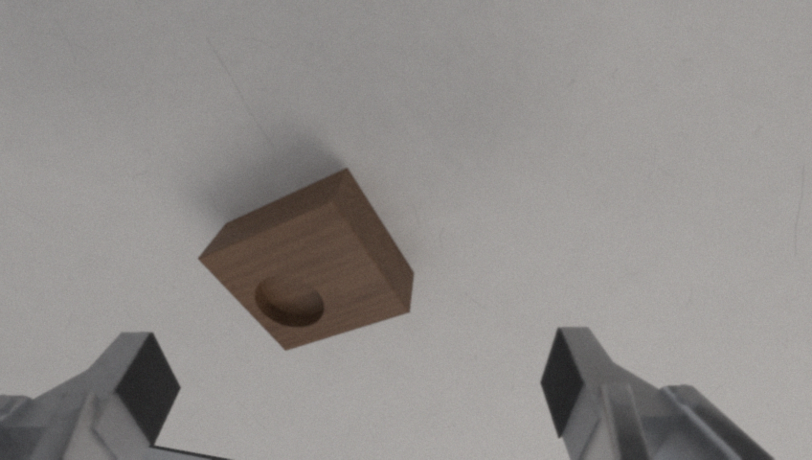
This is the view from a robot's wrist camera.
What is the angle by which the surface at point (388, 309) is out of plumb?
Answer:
about 90 degrees
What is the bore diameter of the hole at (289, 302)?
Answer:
about 3 centimeters
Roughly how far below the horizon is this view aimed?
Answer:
about 55 degrees
